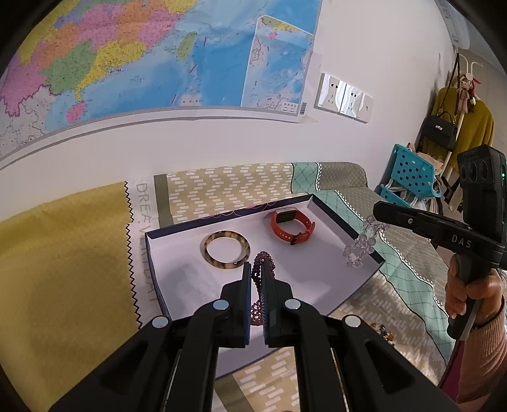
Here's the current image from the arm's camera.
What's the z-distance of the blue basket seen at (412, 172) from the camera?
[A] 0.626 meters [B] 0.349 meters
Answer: [A] 0.626 meters
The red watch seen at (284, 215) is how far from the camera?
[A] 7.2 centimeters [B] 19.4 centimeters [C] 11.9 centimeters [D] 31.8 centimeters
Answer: [D] 31.8 centimeters
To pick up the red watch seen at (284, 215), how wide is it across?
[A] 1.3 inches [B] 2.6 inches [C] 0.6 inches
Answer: [B] 2.6 inches
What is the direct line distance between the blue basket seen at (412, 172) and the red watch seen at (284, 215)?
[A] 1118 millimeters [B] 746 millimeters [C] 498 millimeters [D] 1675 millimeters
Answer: [B] 746 millimeters
